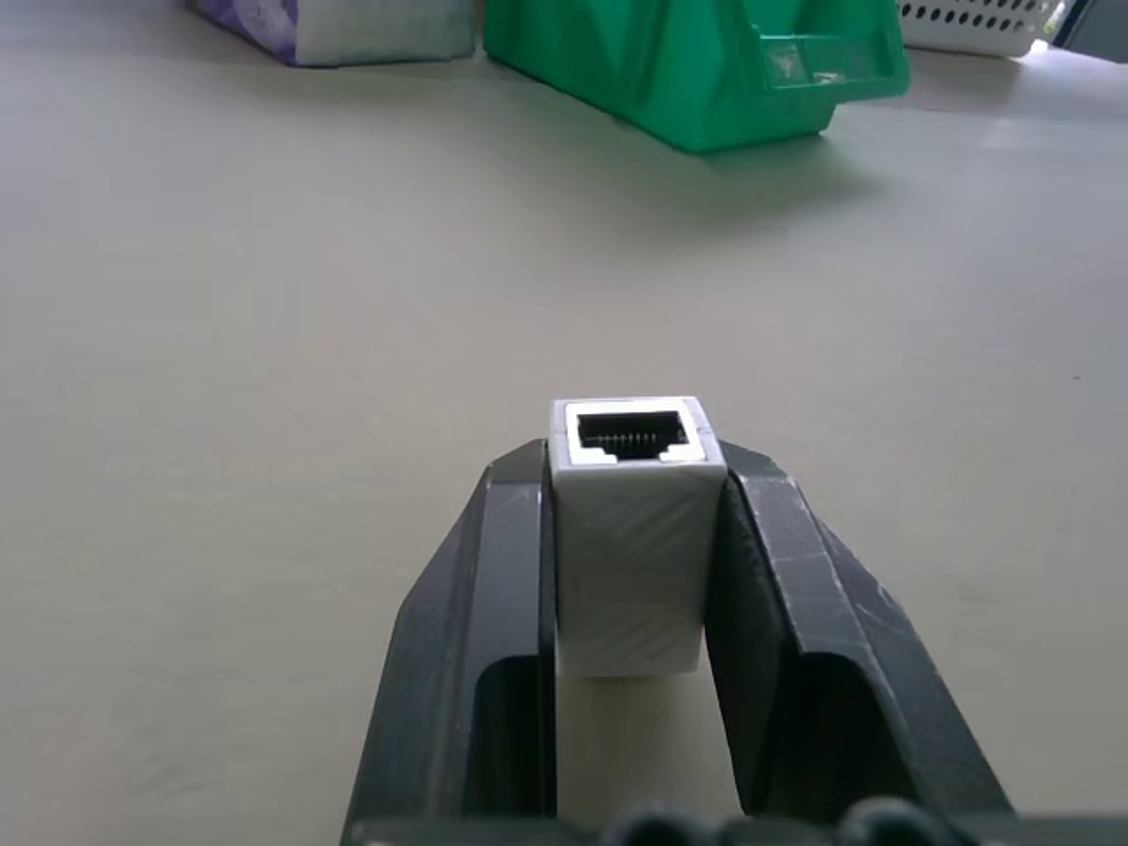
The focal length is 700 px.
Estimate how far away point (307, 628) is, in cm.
9.8
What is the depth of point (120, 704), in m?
0.088
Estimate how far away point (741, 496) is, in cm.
7.7
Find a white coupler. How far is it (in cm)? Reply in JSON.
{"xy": [635, 531], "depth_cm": 8.2}
